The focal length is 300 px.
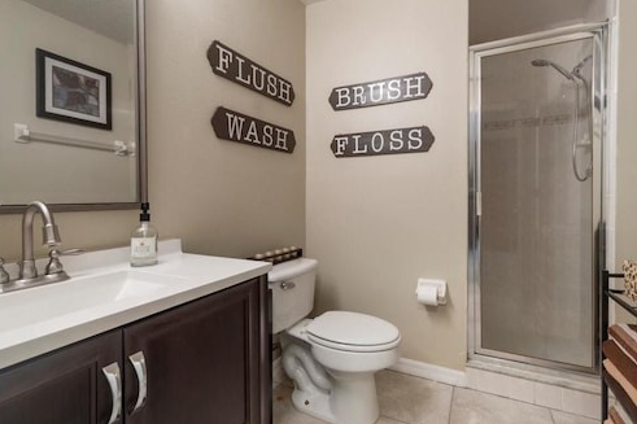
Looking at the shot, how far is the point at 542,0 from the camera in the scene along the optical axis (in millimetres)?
1926

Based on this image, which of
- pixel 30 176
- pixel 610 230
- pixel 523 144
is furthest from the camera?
pixel 523 144

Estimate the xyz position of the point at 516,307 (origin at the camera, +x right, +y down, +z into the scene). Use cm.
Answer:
(129, 62, 181)

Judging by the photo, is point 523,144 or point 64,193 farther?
point 523,144

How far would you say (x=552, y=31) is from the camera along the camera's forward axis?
1.49 metres

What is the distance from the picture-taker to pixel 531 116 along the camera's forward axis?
1716mm

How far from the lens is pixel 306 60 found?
2057 millimetres

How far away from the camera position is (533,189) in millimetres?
1751

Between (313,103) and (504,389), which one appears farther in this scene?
(313,103)

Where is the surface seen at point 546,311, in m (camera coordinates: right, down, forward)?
(1.43, 0.62, 1.72)

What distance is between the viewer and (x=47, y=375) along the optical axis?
0.53 meters

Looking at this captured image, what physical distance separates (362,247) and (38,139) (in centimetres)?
153

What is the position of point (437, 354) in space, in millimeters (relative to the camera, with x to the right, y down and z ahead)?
(714, 839, 1697)

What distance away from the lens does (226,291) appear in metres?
0.84

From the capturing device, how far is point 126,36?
3.73 feet

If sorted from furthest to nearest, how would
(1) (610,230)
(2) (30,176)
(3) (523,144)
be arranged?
(3) (523,144) → (1) (610,230) → (2) (30,176)

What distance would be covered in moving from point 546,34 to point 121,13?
6.59 ft

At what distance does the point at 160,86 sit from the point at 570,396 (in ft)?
7.73

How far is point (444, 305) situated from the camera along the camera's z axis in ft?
5.50

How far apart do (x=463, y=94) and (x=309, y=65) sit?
1.04m

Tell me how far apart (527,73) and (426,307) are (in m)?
1.53

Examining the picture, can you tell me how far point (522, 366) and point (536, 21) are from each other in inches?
96.6

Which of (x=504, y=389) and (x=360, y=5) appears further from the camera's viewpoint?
(x=360, y=5)
